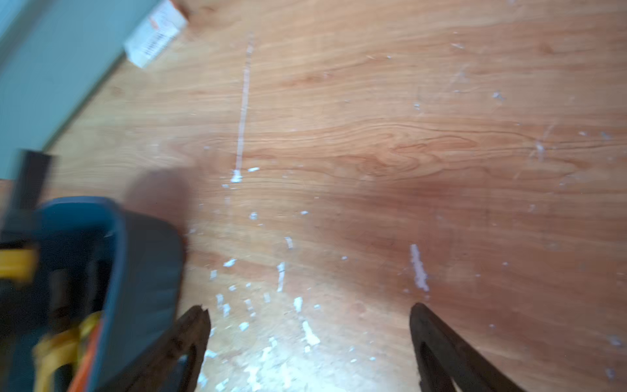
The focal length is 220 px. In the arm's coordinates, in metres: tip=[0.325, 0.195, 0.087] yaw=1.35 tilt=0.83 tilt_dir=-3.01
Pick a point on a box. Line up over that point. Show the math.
Box: at (145, 257)
Where the gripper would land: (343, 296)
Offset right in the image ≈ -0.146 m
Offset up in the image ≈ 0.025 m
Image right, in the arm's axes = (cos(yaw), sin(yaw)) = (cos(1.35), sin(1.35)) = (0.219, 0.976)
Image up, in the arm's axes = (-sin(yaw), cos(yaw)) = (-0.976, 0.219)
Move = offset right × image right + offset up × image up = -0.146 × (0.219, 0.976) + 0.025 × (-0.976, 0.219) = (-0.056, -0.137) m
Target = tip + move = (0.325, 0.195) + (-0.056, -0.137) = (0.269, 0.058) m
Length of the move = √((-0.056)² + (-0.137)²) = 0.148 m
Lined up to begin with (within 0.02 m)? 0.148 ≥ 0.02, so no
